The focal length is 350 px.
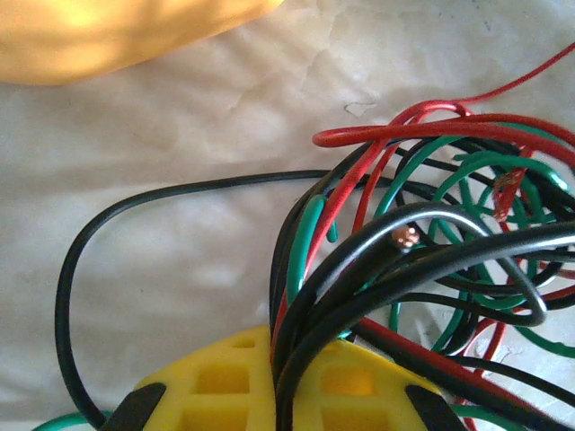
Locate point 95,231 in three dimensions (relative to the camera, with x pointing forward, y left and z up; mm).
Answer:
(107, 56, -4)

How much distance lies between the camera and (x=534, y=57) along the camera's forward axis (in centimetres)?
20.5

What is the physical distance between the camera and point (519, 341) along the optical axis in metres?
0.147

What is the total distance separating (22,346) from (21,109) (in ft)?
0.233

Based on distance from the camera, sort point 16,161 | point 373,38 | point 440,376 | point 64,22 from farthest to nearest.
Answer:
1. point 373,38
2. point 16,161
3. point 64,22
4. point 440,376

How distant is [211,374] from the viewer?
0.071 metres

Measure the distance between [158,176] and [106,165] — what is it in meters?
0.016

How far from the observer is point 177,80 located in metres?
0.128

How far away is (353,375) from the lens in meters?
0.071

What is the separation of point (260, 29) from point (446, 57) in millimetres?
100

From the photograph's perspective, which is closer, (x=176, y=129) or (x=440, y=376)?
(x=440, y=376)

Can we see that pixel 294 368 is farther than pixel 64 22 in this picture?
No

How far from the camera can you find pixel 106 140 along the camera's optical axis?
11.5 centimetres

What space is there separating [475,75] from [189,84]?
0.148m

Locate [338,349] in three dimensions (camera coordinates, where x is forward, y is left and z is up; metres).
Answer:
(0.076, -0.012, -0.028)

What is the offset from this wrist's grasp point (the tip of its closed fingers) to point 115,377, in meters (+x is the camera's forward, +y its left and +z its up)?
(0.005, 0.048, -0.011)

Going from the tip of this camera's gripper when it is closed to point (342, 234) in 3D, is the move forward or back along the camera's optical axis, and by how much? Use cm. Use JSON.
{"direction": "forward", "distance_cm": 4.0}

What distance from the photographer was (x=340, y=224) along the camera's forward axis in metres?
0.135

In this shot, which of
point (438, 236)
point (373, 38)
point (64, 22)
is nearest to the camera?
point (64, 22)

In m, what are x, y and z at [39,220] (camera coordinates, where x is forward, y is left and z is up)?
(0.103, 0.071, -0.001)

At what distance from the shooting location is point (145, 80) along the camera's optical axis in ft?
0.408

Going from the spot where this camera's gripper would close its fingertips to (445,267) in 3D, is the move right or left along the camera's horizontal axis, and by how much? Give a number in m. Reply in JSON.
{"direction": "right", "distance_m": 0.022}

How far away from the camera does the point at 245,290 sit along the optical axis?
4.60 inches

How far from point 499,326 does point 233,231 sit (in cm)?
11.4

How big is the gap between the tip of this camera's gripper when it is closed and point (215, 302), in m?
0.030

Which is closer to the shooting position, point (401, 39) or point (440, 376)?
point (440, 376)

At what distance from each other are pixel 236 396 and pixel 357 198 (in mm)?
96
